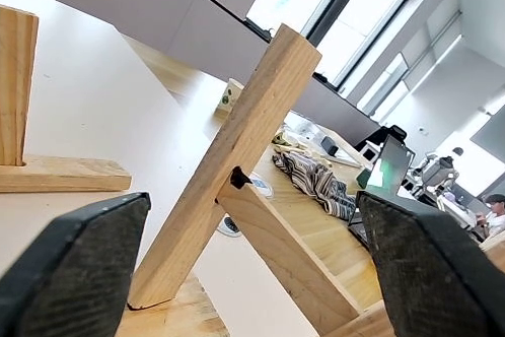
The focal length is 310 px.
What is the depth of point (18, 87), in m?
0.230
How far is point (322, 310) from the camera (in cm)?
15.6
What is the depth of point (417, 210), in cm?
7.5
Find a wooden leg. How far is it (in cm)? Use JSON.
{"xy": [288, 63], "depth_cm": 19.0}
